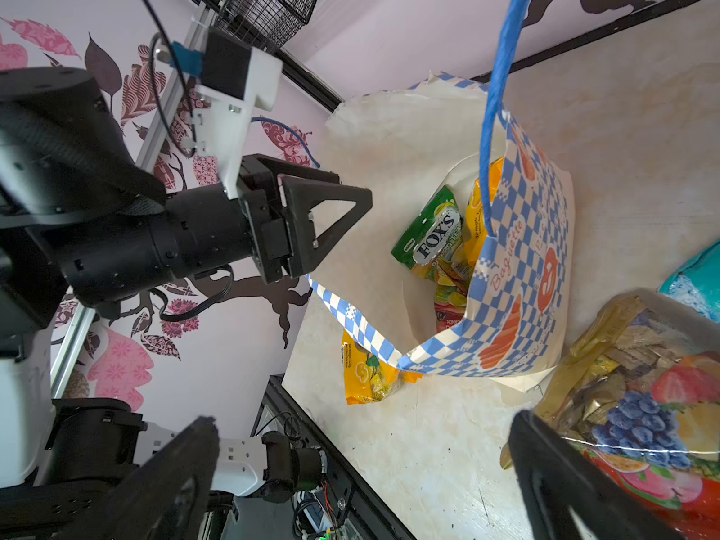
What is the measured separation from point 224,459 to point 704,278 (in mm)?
579

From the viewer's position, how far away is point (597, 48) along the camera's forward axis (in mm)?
423

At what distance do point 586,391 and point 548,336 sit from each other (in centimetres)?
5.2

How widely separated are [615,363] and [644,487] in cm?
8.7

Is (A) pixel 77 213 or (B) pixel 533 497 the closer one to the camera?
(B) pixel 533 497

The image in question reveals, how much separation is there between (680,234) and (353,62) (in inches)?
26.55

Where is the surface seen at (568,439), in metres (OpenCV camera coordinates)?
(0.179, 0.136, 0.262)

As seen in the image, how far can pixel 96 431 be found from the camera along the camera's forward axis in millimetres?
340

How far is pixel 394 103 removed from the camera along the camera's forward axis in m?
0.370

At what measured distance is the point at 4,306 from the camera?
0.179 metres

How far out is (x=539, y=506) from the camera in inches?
3.29

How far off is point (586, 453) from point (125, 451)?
473mm

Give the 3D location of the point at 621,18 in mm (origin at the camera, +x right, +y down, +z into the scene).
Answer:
(381, -341, 422)

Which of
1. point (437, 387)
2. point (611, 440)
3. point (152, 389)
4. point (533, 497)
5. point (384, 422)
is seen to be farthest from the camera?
point (152, 389)

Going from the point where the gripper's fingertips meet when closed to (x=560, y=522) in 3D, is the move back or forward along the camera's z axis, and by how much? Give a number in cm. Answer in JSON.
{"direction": "back", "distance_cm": 1.8}

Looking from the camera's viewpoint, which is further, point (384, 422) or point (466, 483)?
point (384, 422)

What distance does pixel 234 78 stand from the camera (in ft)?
0.609

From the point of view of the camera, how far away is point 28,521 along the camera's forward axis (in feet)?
0.984

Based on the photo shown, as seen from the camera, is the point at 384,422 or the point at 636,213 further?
the point at 384,422

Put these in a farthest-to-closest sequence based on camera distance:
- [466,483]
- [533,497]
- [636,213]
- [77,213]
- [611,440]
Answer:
[466,483] > [636,213] > [611,440] > [77,213] > [533,497]

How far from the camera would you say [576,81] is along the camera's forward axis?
43.4 centimetres

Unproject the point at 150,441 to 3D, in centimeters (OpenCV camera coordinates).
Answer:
(-25.4, 19.3, 37.7)

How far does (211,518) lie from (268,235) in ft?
2.915

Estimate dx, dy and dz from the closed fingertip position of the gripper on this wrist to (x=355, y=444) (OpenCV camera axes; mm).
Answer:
(-10, 243, 456)

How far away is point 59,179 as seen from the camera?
156mm

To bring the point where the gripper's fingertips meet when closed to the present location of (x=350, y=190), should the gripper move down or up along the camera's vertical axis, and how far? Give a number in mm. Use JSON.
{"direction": "up", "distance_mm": 108}

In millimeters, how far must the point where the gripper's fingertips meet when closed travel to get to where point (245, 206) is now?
155
